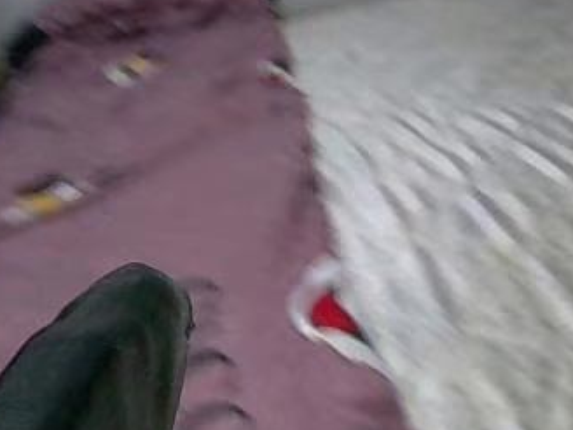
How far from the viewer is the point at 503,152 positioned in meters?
0.65

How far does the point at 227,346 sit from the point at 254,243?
0.13 metres

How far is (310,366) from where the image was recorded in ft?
1.28

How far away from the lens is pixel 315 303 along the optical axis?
0.45 metres

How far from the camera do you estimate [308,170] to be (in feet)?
2.21

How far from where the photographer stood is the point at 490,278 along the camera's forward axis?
18.57 inches

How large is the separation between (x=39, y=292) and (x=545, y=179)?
1.377 feet

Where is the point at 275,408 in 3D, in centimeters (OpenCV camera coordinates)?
(-0.6, 10.0, 36.4)

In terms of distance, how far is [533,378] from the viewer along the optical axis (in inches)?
14.70

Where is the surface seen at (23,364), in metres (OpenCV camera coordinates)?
(-0.026, 0.015, 0.072)

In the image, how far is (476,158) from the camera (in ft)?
2.15

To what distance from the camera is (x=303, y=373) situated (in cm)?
38.5

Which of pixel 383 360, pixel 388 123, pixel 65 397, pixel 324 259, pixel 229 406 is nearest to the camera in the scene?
pixel 65 397

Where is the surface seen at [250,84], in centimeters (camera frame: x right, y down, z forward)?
(-4.5, -17.1, 97.3)

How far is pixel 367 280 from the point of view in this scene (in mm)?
508

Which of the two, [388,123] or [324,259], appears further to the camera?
[388,123]

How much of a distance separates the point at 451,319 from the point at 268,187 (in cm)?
25.2

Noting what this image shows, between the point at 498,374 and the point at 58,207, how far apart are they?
51.4 centimetres

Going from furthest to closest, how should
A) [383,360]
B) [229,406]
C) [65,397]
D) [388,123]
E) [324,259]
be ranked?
1. [388,123]
2. [324,259]
3. [383,360]
4. [229,406]
5. [65,397]

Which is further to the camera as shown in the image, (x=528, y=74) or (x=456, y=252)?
(x=528, y=74)

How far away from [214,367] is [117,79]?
83.4 centimetres

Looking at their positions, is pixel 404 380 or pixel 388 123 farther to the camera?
pixel 388 123

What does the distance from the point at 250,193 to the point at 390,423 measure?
33.9 cm
